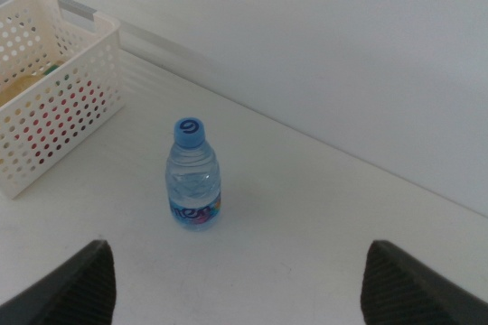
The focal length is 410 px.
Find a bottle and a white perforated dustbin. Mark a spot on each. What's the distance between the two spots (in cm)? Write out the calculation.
Bottle: at (195, 176), depth ≈ 44.7 cm
White perforated dustbin: at (28, 93), depth ≈ 47.9 cm
Difference in the image plane ≈ 21.8 cm
Depth difference = 47.9 - 44.7 = 3.2 cm
Distance = √(difference in the image plane² + depth difference²) = √(21.8² + 3.2²) = 22.0 cm
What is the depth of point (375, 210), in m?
0.56
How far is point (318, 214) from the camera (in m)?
0.55
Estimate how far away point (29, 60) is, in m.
0.67
